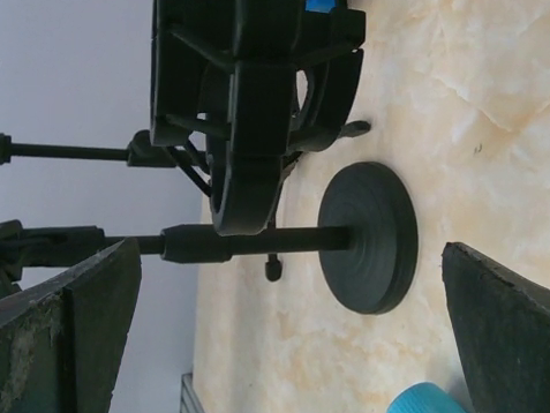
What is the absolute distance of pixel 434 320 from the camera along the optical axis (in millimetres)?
304

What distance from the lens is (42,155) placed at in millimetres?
385

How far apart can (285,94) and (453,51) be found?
238mm

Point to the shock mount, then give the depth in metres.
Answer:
[248,53], 0.080 metres

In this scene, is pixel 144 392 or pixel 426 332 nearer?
pixel 426 332

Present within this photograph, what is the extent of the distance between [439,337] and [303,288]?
18.2 centimetres

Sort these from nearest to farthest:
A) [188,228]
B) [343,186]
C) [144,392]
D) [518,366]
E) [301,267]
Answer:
[518,366] < [188,228] < [343,186] < [301,267] < [144,392]

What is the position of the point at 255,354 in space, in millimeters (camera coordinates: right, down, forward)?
(-22, 169, 583)

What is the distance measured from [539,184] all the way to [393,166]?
0.117 meters

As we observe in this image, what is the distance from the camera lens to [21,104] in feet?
2.338

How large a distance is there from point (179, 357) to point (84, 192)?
1.064 feet

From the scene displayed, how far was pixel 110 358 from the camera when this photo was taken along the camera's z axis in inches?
4.99

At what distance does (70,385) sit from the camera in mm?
105

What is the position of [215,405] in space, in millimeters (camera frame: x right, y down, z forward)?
(-84, 283, 729)

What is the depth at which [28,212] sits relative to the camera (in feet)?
2.437

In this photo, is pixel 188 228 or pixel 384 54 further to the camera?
pixel 384 54

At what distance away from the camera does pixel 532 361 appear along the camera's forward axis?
0.299 ft

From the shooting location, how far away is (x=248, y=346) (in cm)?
59.9
